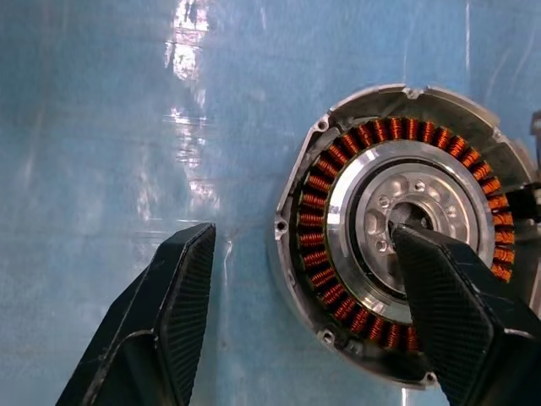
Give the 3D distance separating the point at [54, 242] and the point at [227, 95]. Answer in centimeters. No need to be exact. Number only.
8
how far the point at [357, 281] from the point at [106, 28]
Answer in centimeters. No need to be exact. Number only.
13
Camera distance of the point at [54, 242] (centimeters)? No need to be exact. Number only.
11
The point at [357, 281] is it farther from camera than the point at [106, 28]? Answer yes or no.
no
